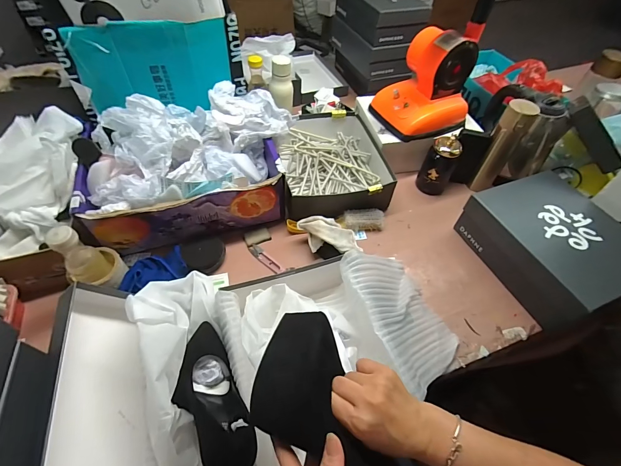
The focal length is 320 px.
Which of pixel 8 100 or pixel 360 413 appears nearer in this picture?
pixel 360 413

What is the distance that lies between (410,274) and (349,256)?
0.197 meters

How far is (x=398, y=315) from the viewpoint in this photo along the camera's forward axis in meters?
0.559

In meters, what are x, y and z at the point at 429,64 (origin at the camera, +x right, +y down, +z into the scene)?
(0.281, -0.399, 0.759)

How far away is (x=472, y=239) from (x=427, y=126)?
298 millimetres

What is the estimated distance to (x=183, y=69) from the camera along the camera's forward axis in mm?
710

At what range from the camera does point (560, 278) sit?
1.885 ft

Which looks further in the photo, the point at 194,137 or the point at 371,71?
the point at 371,71

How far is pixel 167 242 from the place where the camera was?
706 mm

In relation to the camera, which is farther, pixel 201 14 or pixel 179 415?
pixel 201 14

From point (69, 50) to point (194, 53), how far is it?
0.776 ft

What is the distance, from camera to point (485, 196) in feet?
2.398

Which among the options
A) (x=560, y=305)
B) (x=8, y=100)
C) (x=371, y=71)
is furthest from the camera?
(x=371, y=71)

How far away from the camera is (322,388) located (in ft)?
1.086

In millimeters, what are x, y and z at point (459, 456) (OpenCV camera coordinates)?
(144, 215, 309)

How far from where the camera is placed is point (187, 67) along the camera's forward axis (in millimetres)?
709

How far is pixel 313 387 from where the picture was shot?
0.326 metres

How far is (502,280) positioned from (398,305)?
0.276m

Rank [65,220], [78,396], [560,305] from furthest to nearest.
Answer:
[65,220] → [560,305] → [78,396]

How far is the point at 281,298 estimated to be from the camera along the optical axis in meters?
0.580

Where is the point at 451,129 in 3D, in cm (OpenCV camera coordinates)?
(37.7, -27.8, 85.7)

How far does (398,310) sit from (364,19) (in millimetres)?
873

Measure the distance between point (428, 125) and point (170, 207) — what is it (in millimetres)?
632
